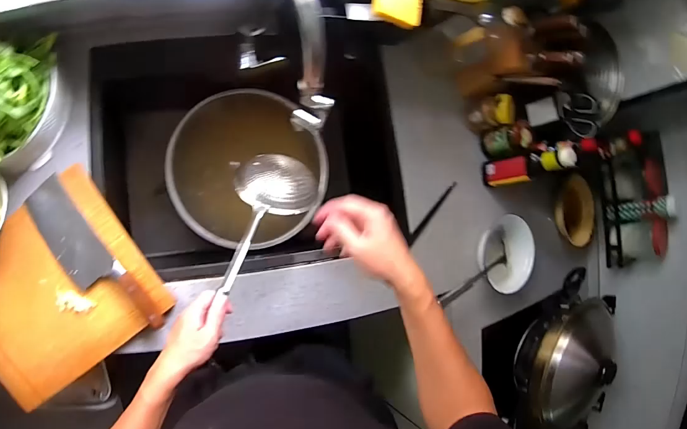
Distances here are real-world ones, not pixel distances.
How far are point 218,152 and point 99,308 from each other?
37.5cm

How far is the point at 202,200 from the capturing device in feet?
2.32

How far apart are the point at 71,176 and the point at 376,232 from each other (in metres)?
0.50

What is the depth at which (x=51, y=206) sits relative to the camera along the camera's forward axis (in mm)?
504

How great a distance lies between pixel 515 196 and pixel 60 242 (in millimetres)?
986

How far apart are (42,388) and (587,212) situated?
1.41m

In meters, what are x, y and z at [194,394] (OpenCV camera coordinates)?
(-0.211, 0.274, 0.493)

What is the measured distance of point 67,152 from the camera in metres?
0.53

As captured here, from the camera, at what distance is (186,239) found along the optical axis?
766 millimetres

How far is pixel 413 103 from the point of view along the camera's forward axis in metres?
0.79

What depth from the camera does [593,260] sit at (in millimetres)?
1034

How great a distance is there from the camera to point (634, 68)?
2.064 ft

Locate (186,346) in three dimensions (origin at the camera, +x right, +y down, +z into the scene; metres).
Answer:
(-0.197, 0.175, 0.445)

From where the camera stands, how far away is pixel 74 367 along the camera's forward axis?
50.8 cm

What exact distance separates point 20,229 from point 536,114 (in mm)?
1068

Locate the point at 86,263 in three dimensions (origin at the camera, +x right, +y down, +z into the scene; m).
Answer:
(-0.415, 0.091, 0.521)

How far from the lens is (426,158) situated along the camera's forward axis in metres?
0.81

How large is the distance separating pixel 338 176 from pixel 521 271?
519mm
